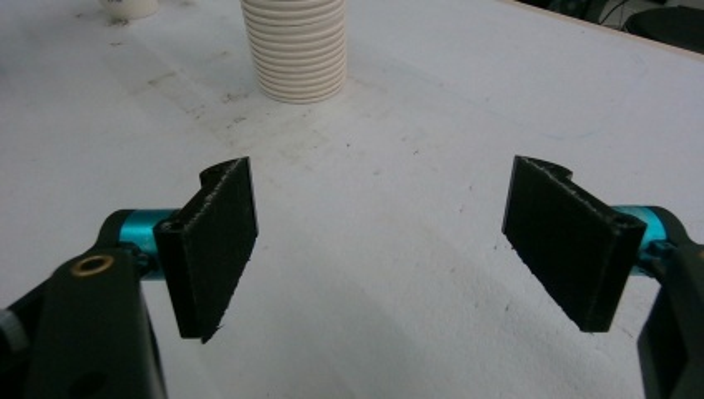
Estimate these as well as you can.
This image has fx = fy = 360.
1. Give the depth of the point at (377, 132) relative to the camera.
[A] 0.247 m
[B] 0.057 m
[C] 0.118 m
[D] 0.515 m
A
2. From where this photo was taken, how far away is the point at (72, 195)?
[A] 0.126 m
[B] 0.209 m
B
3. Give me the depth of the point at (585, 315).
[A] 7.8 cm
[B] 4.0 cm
A
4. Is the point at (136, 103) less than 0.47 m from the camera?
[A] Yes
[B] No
A
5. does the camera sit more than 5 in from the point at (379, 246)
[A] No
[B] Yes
B
